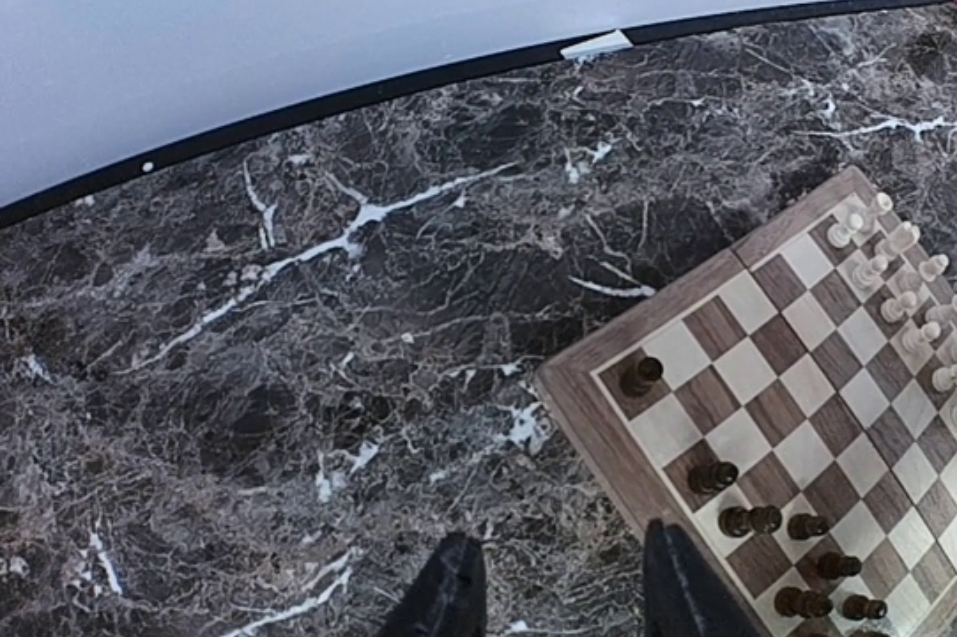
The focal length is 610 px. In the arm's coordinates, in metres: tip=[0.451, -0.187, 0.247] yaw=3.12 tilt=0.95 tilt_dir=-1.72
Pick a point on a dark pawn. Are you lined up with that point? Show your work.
Dark pawn: pixel (639, 379)
Going straight down, the gripper lands at: (489, 548)
Offset right in the picture: about 0.069 m
Offset up in the picture: about 0.083 m
Picture right, in the arm's axes = (cos(yaw), sin(yaw)) = (cos(3.12), sin(3.12)) = (-1.000, 0.022)
Picture up, in the arm's axes = (-sin(yaw), cos(yaw)) = (-0.022, -1.000)
Move = offset right * picture right + offset up * picture up = 0.069 * (-1.000, 0.022) + 0.083 * (-0.022, -1.000) = (-0.071, -0.081) m
Goal = tip + move = (0.451, -0.187) + (-0.071, -0.081) = (0.380, -0.268) m
Distance to move = sqrt((-0.071)^2 + (-0.081)^2) = 0.108 m
Lined up (within 0.02 m)? 0.108 >= 0.02, so no
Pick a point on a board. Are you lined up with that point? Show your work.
Board: pixel (791, 381)
Going straight down, the gripper lands at: (489, 548)
Offset right in the picture: about 0.171 m
Offset up in the picture: about 0.088 m
Picture right, in the arm's axes = (cos(yaw), sin(yaw)) = (cos(3.12), sin(3.12)) = (-1.000, 0.022)
Picture up, in the arm's axes = (-sin(yaw), cos(yaw)) = (-0.022, -1.000)
Move = offset right * picture right + offset up * picture up = 0.171 * (-1.000, 0.022) + 0.088 * (-0.022, -1.000) = (-0.173, -0.084) m
Goal = tip + move = (0.451, -0.187) + (-0.173, -0.084) = (0.278, -0.271) m
Distance to move = sqrt((-0.173)^2 + (-0.084)^2) = 0.192 m
Lined up (within 0.02 m)? 0.192 >= 0.02, so no
